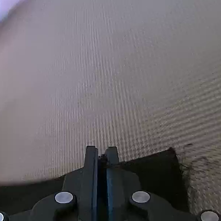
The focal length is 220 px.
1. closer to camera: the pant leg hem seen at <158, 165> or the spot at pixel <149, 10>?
the pant leg hem seen at <158, 165>
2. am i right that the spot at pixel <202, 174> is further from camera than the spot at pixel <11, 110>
no
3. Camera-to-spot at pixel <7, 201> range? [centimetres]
approx. 24.1 centimeters
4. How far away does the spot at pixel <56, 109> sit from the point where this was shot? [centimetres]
approx. 22.6 centimeters
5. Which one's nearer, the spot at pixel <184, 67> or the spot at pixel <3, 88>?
the spot at pixel <184, 67>
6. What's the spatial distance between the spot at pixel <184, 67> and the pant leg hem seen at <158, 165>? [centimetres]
approx. 7.0 centimeters
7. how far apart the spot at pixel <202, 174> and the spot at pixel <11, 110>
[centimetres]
approx. 25.5 centimeters
